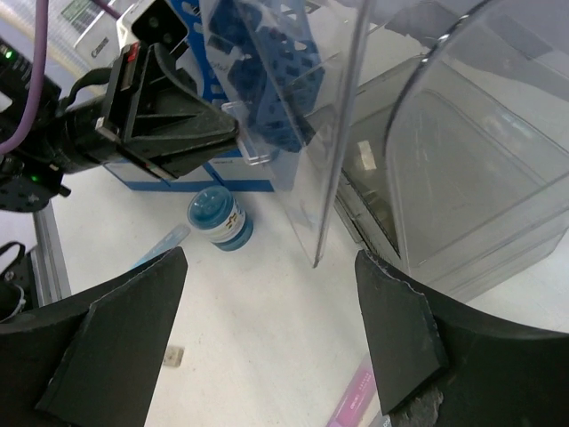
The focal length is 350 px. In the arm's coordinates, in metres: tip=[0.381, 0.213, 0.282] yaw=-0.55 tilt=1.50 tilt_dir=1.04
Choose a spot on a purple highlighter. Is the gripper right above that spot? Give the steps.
Purple highlighter: pixel (358, 395)
Going straight down, the gripper lands at: (360, 372)
Gap right in the picture: about -0.003 m
Gap up in the picture: about -0.020 m
Picture right, in the arm's axes = (cos(yaw), sin(yaw)) = (cos(-0.55), sin(-0.55)) = (0.853, -0.523)
Picture up, in the arm's axes = (-sin(yaw), cos(yaw)) = (0.523, 0.853)
Move = gap right * picture right + gap up * picture up = -0.003 * (0.853, -0.523) + (-0.020) * (0.523, 0.853) = (-0.013, -0.015) m
Goal = tip + move = (0.381, 0.213) + (-0.013, -0.015) = (0.368, 0.198) m
Distance to move = sqrt((-0.013)^2 + (-0.015)^2) = 0.01985 m
Lined up (within 0.02 m)? 0.01985 < 0.02, so yes
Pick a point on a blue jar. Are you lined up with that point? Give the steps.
Blue jar: pixel (216, 213)
Going straight down, the gripper lands at: (360, 372)
Gap right in the picture: about -0.147 m
Gap up in the picture: about 0.183 m
Picture right, in the arm's axes = (cos(yaw), sin(yaw)) = (cos(-0.55), sin(-0.55)) = (0.853, -0.523)
Picture up, in the arm's axes = (-sin(yaw), cos(yaw)) = (0.523, 0.853)
Move = gap right * picture right + gap up * picture up = -0.147 * (0.853, -0.523) + 0.183 * (0.523, 0.853) = (-0.030, 0.233) m
Goal = tip + move = (0.381, 0.213) + (-0.030, 0.233) = (0.351, 0.446) m
Distance to move = sqrt((-0.030)^2 + 0.233^2) = 0.235 m
Lined up (within 0.02 m)? 0.235 >= 0.02, so no
